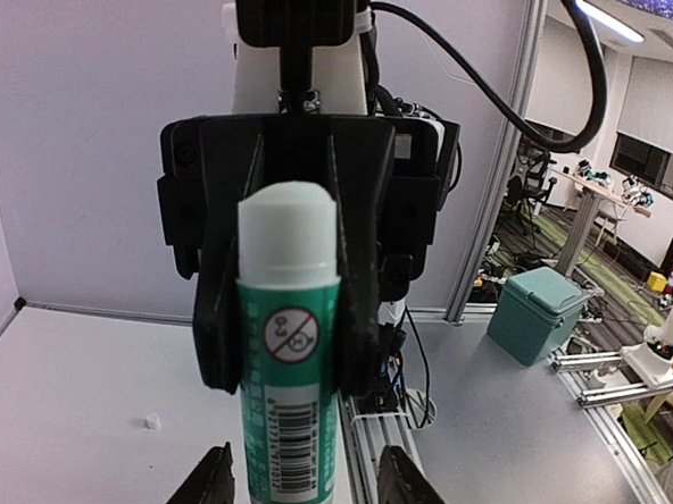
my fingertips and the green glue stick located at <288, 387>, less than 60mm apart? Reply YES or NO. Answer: YES
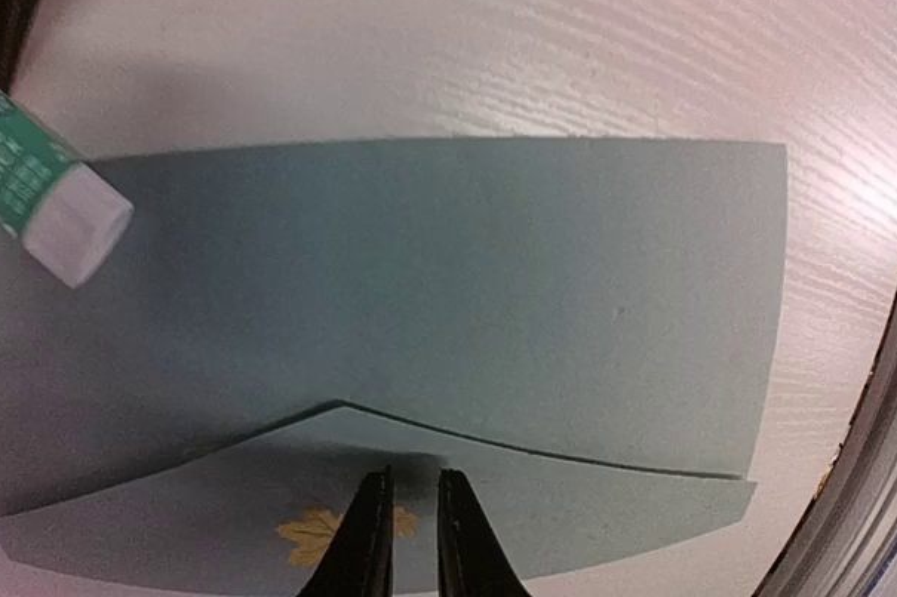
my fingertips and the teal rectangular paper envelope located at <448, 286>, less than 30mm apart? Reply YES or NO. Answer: NO
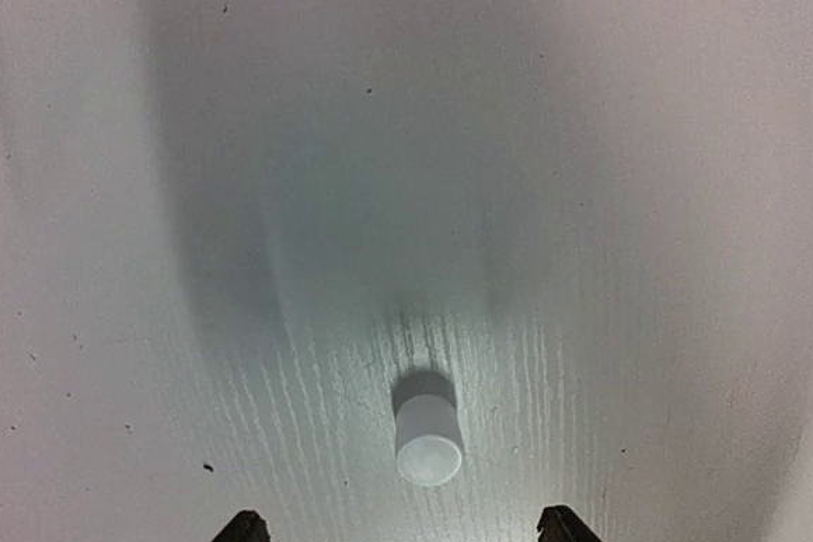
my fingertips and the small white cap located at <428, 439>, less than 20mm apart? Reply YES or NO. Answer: NO
